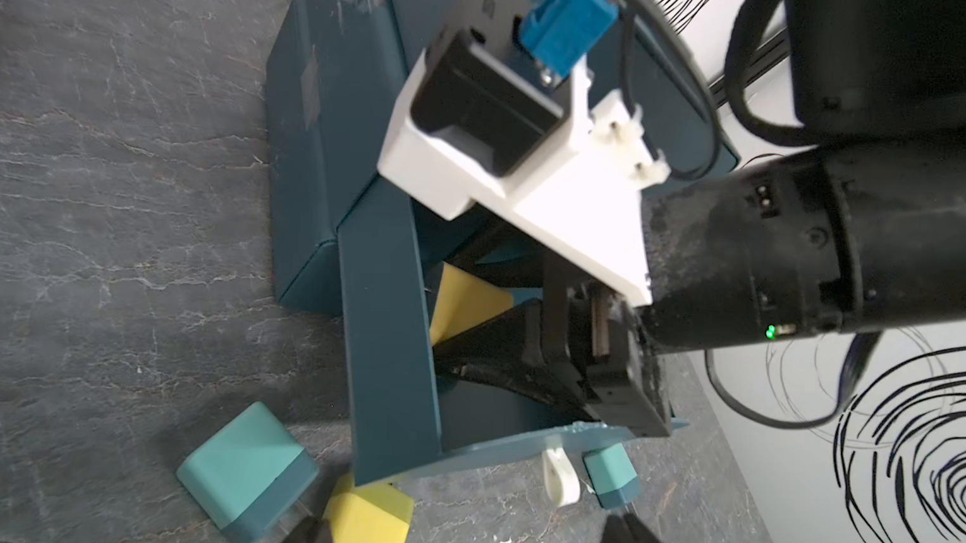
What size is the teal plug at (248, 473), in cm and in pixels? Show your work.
Actual size ≈ 4.5 cm
Edges: (215, 434), (283, 514)
Size in the image = √((283 - 215)² + (514 - 434)²) = 105 px
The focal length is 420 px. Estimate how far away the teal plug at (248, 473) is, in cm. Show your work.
Distance = focal length × actual size / size in the image = 420 × 4.5 / 105 = 18.0 cm
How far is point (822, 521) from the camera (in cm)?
62.0
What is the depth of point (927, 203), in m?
0.11
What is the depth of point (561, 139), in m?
0.10
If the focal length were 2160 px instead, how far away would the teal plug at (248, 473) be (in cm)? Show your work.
Distance = focal length × actual size / size in the image = 2160 × 4.5 / 105 = 92.6 cm
